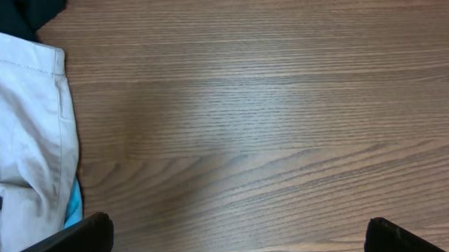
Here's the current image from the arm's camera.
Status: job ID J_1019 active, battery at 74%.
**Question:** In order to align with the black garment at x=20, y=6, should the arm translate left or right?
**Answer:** Left, I think.

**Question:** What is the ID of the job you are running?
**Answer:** The job ID is J_1019.

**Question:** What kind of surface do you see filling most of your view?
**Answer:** It is a flat brown surface with a wood grain.

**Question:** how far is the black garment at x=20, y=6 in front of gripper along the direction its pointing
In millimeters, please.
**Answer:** I'd say 219 mm.

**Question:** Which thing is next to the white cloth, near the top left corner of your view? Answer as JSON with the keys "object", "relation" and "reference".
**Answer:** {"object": "black cloth", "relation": "next to", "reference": "white cloth"}

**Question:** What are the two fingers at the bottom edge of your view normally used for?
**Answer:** They are normally used for gripping and holding objects.

